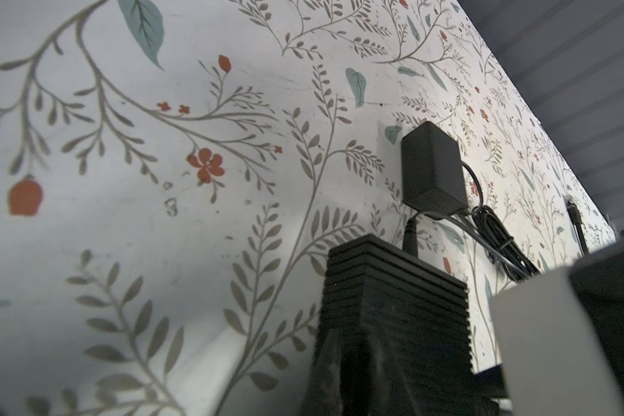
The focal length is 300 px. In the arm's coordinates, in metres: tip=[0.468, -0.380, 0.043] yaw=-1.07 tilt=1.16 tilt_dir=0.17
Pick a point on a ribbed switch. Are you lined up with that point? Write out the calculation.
Ribbed switch: pixel (396, 301)
Going straight down, the gripper lands at: (354, 348)
Error right in the picture: about 0.019 m
Error up in the picture: about 0.014 m
Picture right, in the arm's axes = (cos(yaw), sin(yaw)) = (cos(-1.07), sin(-1.07)) = (0.480, -0.877)
Picture up, in the arm's axes = (-sin(yaw), cos(yaw)) = (0.877, 0.480)
Move = error right * picture right + error up * picture up = 0.019 * (0.480, -0.877) + 0.014 * (0.877, 0.480) = (0.021, -0.010) m
Goal = tip + move = (0.468, -0.380) + (0.021, -0.010) = (0.489, -0.390) m
Distance to move = sqrt(0.021^2 + (-0.010)^2) = 0.023 m
Lined up (within 0.02 m)? 0.023 >= 0.02, so no
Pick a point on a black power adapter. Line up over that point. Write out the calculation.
Black power adapter: pixel (431, 170)
Going straight down, the gripper lands at: (354, 348)
Error right in the picture: about 0.057 m
Error up in the picture: about 0.087 m
Picture right, in the arm's axes = (cos(yaw), sin(yaw)) = (cos(-1.07), sin(-1.07)) = (0.480, -0.877)
Picture up, in the arm's axes = (-sin(yaw), cos(yaw)) = (0.877, 0.480)
Move = error right * picture right + error up * picture up = 0.057 * (0.480, -0.877) + 0.087 * (0.877, 0.480) = (0.104, -0.008) m
Goal = tip + move = (0.468, -0.380) + (0.104, -0.008) = (0.572, -0.388) m
Distance to move = sqrt(0.104^2 + (-0.008)^2) = 0.104 m
Lined up to begin with (within 0.02 m)? 0.104 >= 0.02, so no
